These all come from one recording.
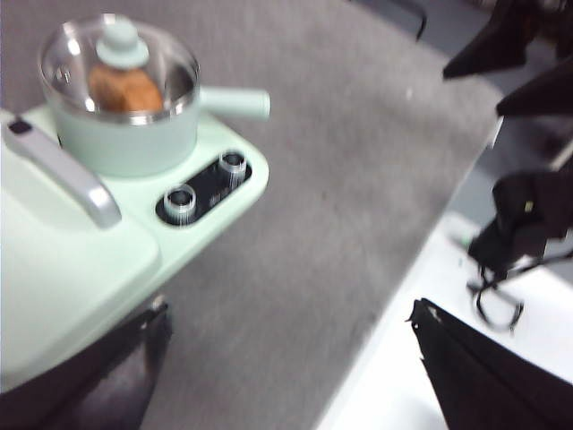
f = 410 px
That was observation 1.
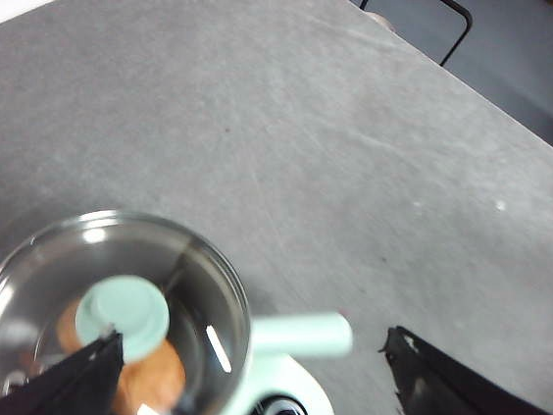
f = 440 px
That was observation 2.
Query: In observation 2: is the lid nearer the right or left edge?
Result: left
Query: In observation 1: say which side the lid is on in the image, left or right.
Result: left
